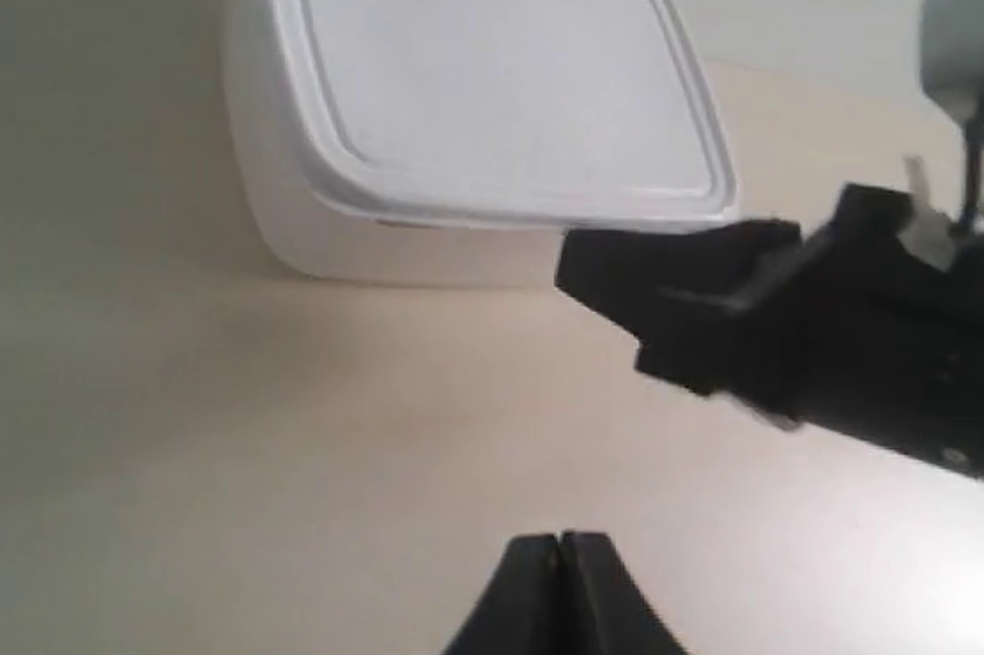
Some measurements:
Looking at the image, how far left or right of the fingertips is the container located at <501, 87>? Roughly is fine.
2 centimetres to the left

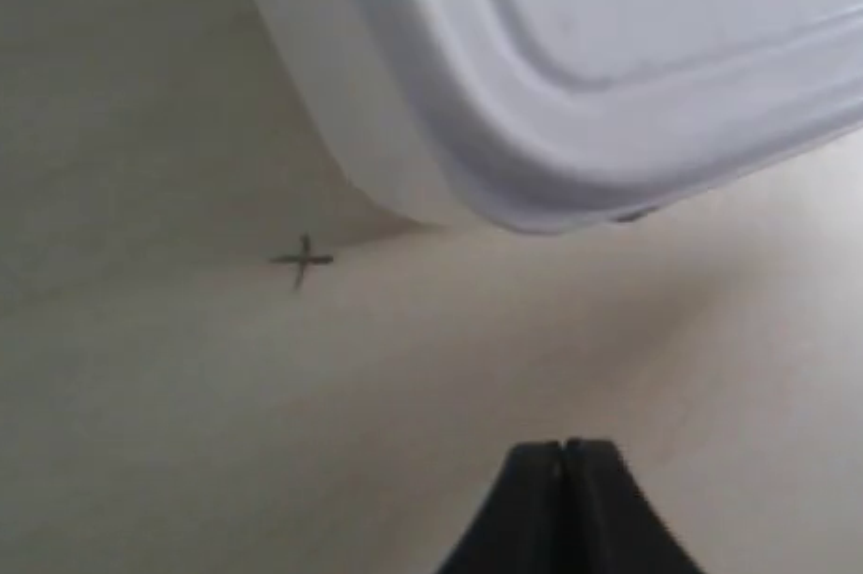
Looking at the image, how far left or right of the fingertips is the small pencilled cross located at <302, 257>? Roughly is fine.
5 centimetres to the left

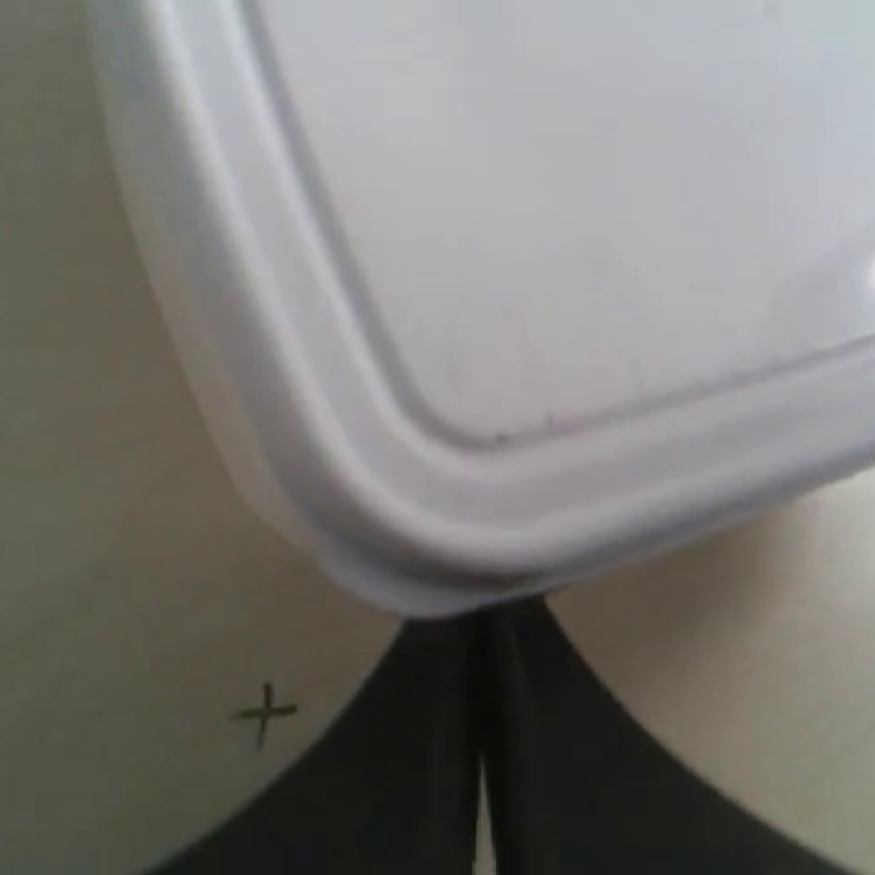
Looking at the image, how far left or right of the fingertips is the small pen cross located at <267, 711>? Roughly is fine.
3 centimetres to the left

